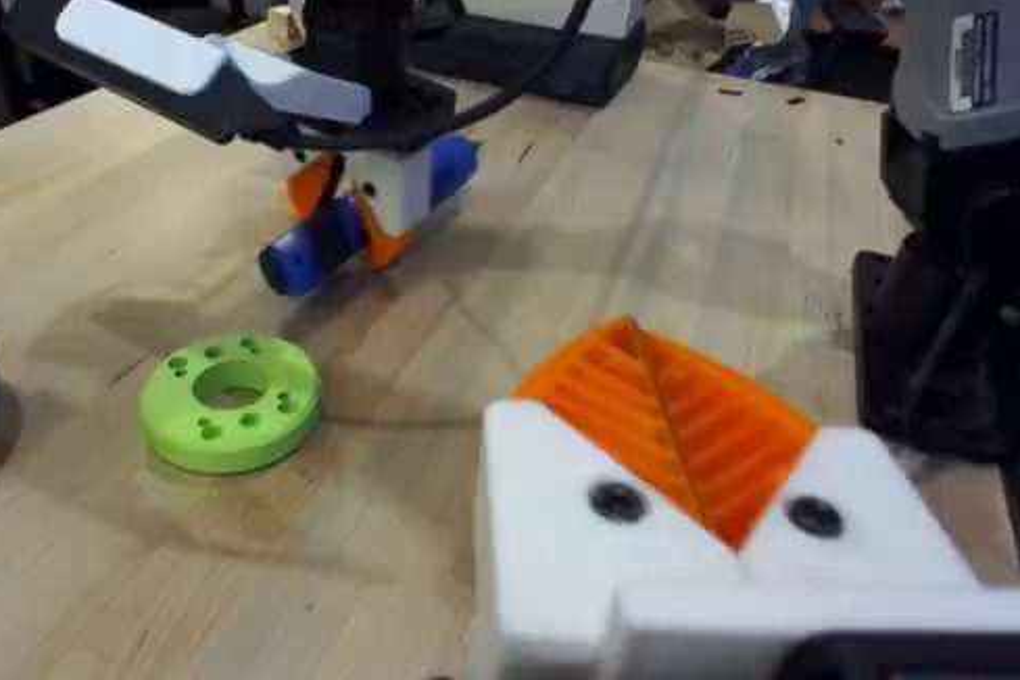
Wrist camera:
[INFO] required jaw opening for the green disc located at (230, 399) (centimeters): 9
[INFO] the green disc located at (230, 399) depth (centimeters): 40
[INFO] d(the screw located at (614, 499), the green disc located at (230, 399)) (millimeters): 321
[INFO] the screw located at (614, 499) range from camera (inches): 4
